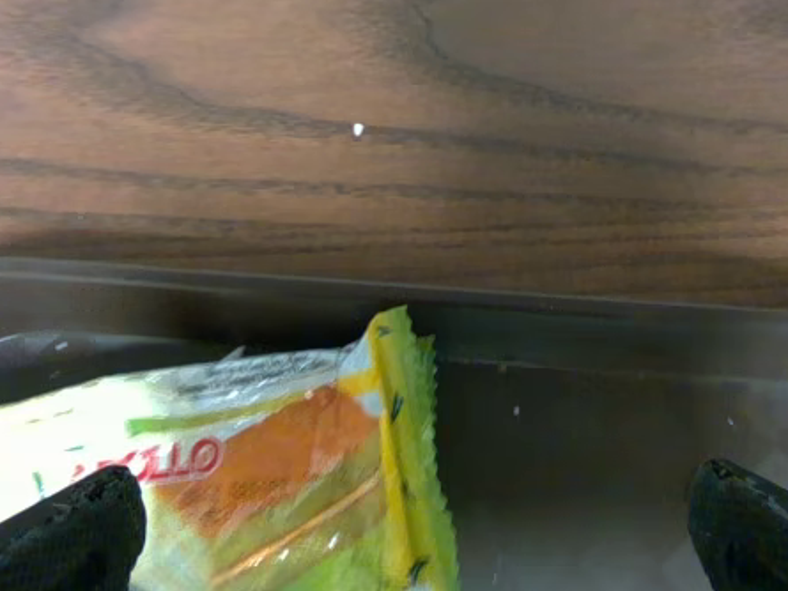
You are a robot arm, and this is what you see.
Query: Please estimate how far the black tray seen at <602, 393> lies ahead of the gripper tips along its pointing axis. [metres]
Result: 0.037 m along the approach axis.
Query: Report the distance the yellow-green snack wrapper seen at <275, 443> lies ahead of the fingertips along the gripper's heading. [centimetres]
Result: Still 1.9 cm.
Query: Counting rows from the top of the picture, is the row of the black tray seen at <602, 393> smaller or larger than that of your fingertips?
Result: The row number is smaller for the black tray seen at <602, 393>.
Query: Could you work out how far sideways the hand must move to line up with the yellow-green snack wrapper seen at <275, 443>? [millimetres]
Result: Best guess: 26 mm to the left.
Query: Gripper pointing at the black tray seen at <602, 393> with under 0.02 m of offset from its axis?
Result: No
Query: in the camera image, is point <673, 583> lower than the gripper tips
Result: Yes.
